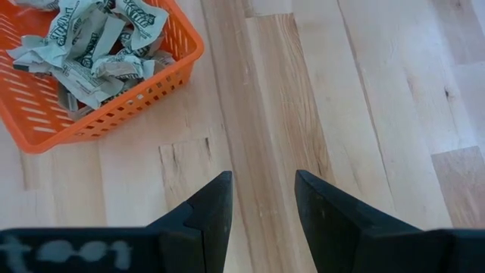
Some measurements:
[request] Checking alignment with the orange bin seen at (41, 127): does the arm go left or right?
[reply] left
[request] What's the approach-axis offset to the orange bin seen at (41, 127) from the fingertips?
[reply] about 4.0 cm
